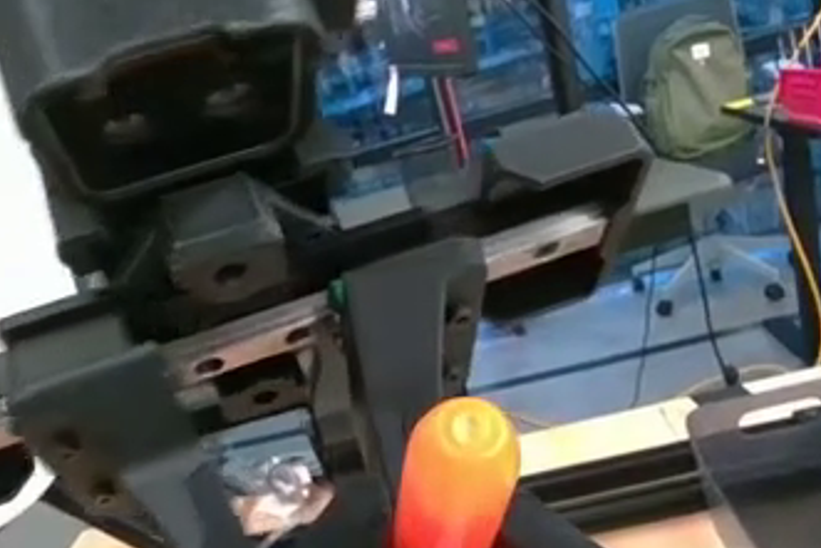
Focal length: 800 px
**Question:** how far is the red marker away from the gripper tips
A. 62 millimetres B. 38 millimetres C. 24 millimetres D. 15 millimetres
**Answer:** B.

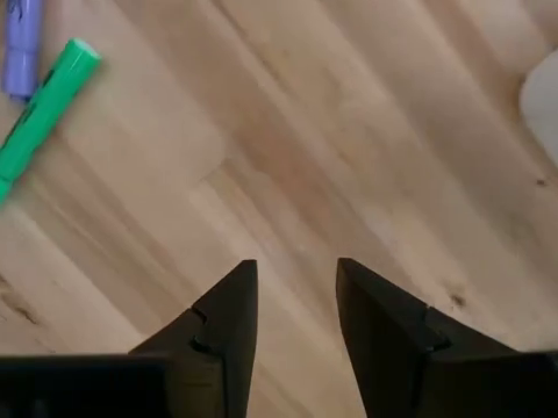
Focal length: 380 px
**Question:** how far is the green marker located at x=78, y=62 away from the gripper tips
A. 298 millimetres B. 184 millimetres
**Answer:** B.

